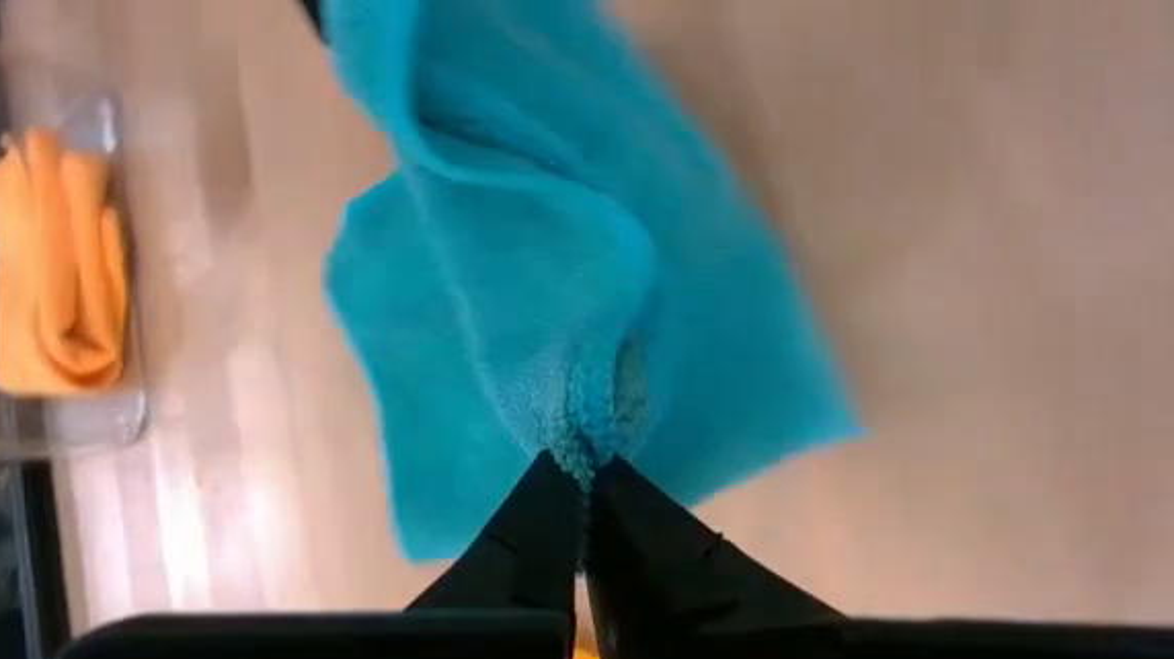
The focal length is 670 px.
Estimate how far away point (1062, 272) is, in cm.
15.2
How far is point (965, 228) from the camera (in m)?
0.16
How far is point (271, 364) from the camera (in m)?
0.33
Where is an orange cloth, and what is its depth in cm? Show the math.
Pixel: (54, 224)
Edge pixels: (47, 131), (64, 395)
Apparent size = sqrt((64 - 47)^2 + (395 - 131)^2) = 265 px
True size: about 16.7 cm
Depth = focal length * true size / apparent size = 670 * 16.7 / 265 = 42.2 cm
